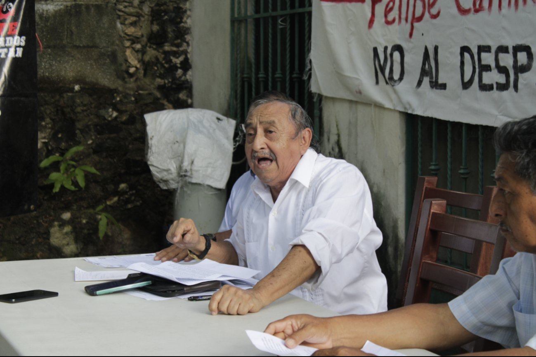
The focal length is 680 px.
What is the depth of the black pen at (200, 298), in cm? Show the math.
Edges: (187, 299), (211, 297)
Physical span parallel to the image plane ≈ 6.8 cm
Apparent span = √((211 - 187)² + (299 - 297)²) = 24 px
Depth = focal length × physical span / apparent span = 680 × 6.8 / 24 = 192.7 cm
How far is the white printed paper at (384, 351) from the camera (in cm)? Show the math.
Edges: (366, 341), (404, 355)
Physical span parallel to the image plane ≈ 8.9 cm
Apparent span = √((404 - 366)² + (355 - 341)²) = 40 px
Depth = focal length × physical span / apparent span = 680 × 8.9 / 40 = 151.3 cm
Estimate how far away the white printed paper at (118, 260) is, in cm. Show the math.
Edges: (84, 259), (154, 256)
Physical span parallel to the image plane ≈ 25.6 cm
Apparent span = √((154 - 84)² + (259 - 256)²) = 70 px
Depth = focal length × physical span / apparent span = 680 × 25.6 / 70 = 248.7 cm
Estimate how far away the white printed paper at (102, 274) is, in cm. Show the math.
Edges: (74, 272), (138, 272)
Physical span parallel to the image plane ≈ 20.6 cm
Apparent span = 138 - 74 = 64 px
Depth = focal length × physical span / apparent span = 680 × 20.6 / 64 = 218.9 cm
